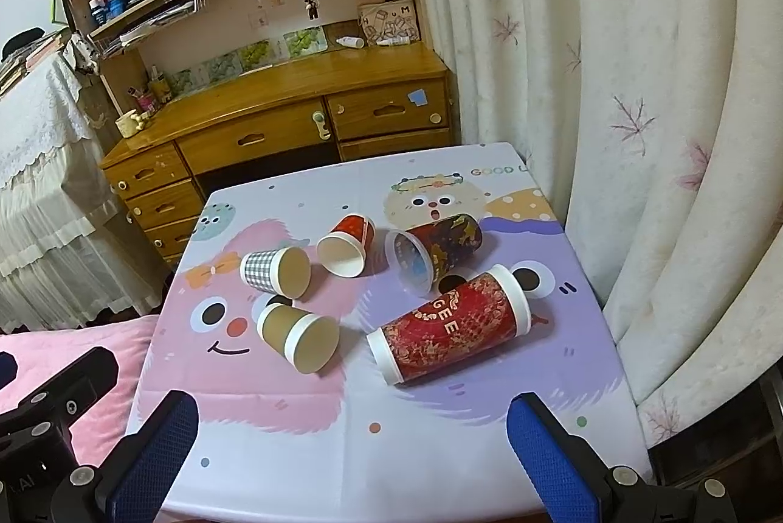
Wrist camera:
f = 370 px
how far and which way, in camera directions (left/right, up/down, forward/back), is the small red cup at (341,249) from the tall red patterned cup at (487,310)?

Left: 0.177 m; up: 0.089 m; forward: 0.174 m.

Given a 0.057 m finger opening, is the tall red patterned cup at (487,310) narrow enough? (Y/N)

N.

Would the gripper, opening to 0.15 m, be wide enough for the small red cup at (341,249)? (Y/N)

Y.

